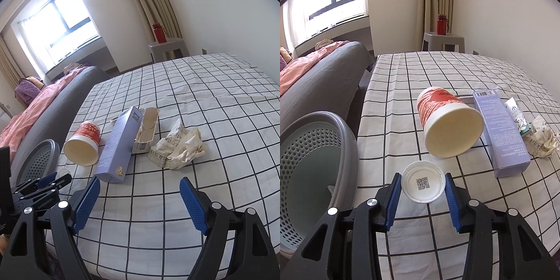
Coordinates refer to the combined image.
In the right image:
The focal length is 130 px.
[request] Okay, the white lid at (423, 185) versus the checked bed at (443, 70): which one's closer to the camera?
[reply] white lid
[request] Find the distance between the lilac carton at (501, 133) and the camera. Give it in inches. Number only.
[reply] 5.7
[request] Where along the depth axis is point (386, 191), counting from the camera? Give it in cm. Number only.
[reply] 8.9
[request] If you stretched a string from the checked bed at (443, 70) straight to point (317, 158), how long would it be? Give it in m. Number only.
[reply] 0.405
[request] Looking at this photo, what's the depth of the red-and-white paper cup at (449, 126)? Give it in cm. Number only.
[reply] 13.0
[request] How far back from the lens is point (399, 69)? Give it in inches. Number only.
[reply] 12.8
